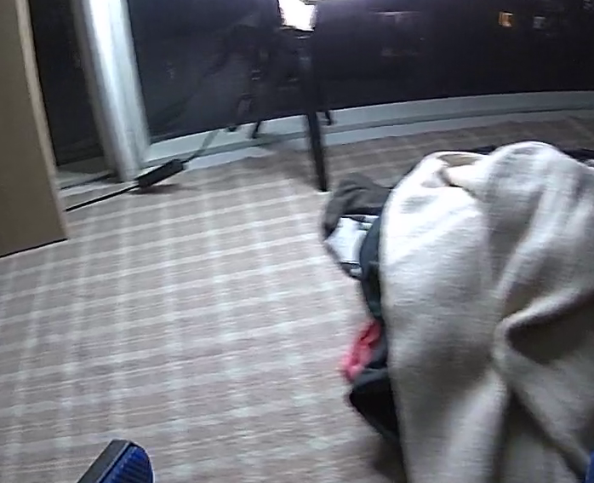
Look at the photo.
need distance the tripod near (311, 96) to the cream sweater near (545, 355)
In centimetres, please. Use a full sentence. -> Going straight from the tripod near (311, 96) to the cream sweater near (545, 355) covers 40 cm.
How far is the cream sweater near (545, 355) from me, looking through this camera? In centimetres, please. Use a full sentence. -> The range from the camera to the cream sweater near (545, 355) is 27 cm.
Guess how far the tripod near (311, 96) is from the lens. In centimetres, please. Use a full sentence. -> Judging by eye, the tripod near (311, 96) is 57 cm from the camera.
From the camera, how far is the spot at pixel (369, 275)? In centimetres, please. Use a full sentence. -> The camera is separated from the spot at pixel (369, 275) by 38 cm.
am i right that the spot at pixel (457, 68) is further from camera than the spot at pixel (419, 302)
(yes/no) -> yes
